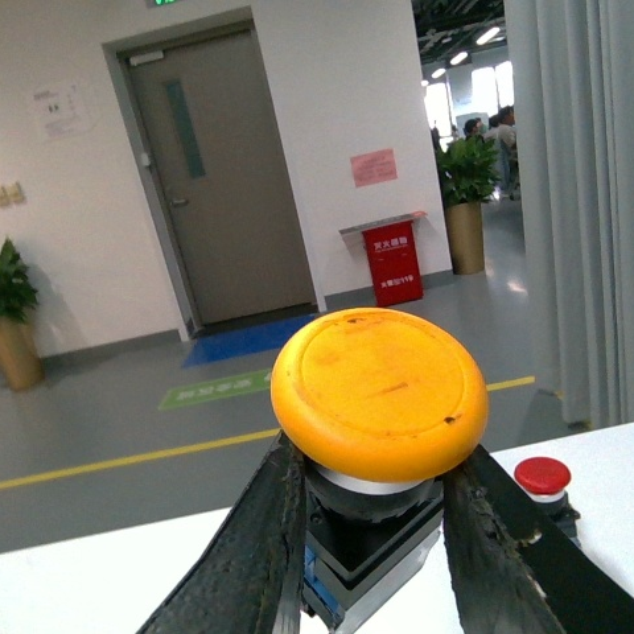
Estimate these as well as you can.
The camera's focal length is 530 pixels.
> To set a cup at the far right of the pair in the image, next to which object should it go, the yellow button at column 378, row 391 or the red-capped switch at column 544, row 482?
The red-capped switch.
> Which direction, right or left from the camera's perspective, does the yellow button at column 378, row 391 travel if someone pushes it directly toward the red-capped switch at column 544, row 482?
Right.
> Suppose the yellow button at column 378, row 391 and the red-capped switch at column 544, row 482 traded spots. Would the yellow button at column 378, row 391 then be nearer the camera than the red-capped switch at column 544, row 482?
No.
